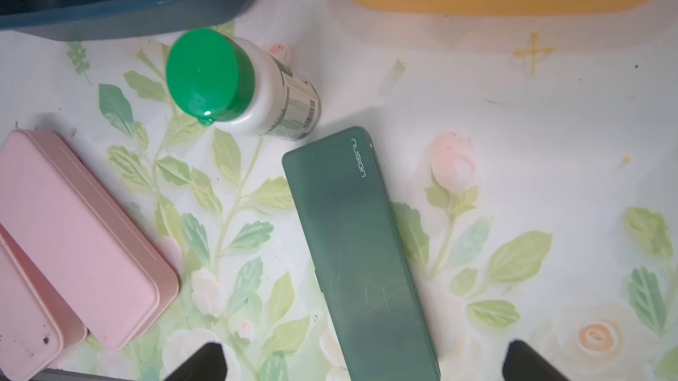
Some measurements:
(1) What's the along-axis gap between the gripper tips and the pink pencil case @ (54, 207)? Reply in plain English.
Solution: About 0.161 m along the axis.
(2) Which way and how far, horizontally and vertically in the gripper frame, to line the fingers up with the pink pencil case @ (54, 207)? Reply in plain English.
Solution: The gripper should go 0.280 m to the left and 0.045 m down.
